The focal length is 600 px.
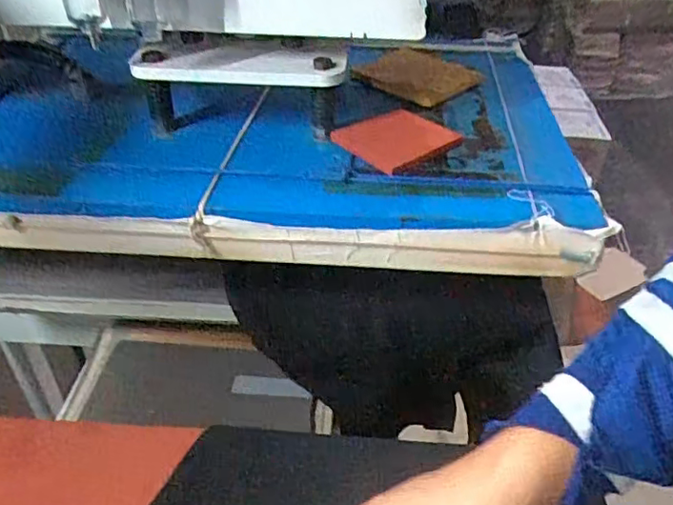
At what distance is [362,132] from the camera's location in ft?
1.77

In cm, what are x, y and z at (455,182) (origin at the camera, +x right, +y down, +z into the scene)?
(9.8, -5.8, 49.3)

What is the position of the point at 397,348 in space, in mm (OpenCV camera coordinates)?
(62, 97, 605)

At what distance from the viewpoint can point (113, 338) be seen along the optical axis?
63.4 cm

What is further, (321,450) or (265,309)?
(265,309)

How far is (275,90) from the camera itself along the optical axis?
0.51 metres

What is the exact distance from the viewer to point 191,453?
408 millimetres

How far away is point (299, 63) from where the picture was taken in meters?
0.51

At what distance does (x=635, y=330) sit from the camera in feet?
1.05

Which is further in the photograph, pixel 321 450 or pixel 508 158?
pixel 508 158

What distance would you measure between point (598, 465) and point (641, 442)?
0.081 feet

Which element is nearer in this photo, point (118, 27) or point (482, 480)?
point (482, 480)

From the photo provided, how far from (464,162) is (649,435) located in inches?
11.39

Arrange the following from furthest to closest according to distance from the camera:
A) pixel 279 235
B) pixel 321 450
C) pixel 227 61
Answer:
1. pixel 227 61
2. pixel 279 235
3. pixel 321 450

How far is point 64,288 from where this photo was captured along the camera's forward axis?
57.8 cm

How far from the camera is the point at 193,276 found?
0.56 metres

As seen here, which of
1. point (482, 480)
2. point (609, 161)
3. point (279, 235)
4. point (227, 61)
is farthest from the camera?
point (609, 161)

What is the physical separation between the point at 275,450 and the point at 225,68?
318mm

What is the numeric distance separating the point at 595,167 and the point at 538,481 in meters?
1.42

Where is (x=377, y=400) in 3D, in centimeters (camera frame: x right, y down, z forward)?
(4.5, 16.0, 64.4)

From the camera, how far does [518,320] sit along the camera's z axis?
22.64 inches

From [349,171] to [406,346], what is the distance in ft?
0.67

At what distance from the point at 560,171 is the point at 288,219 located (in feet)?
0.77
